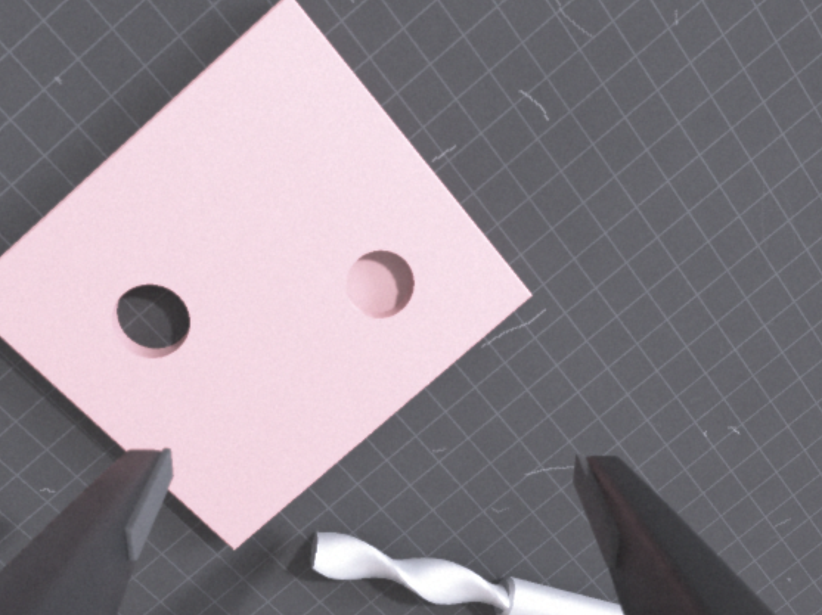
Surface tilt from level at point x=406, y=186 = 0 degrees
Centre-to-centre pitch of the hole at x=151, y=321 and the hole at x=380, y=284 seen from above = 2.1 inches
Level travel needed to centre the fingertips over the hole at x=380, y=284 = 0.7 inches
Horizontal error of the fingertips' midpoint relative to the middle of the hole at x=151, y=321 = 1.7 inches
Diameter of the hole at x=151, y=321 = 0.7 inches
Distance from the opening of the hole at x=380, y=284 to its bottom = 0.2 inches
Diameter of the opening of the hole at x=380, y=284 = 0.6 inches
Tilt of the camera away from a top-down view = 17 degrees
